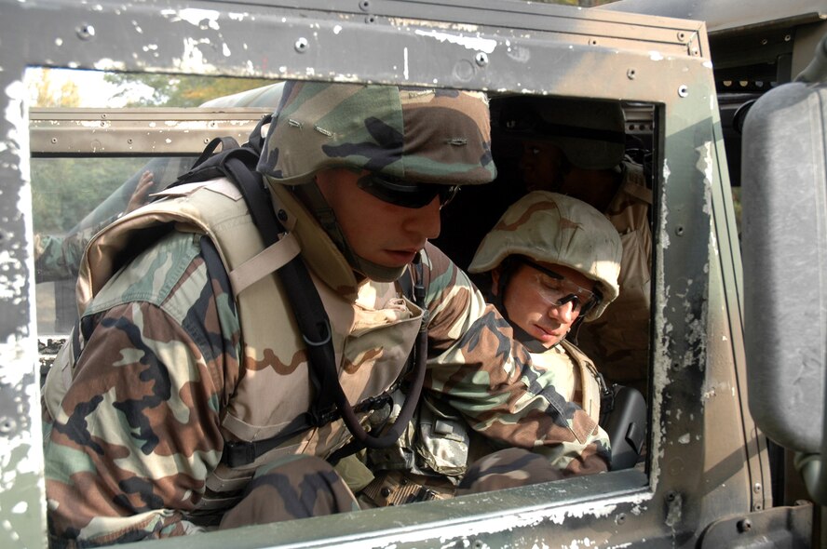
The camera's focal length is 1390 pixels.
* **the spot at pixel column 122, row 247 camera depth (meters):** 1.7
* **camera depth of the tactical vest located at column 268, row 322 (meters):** 1.7
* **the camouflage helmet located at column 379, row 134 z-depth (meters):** 1.7
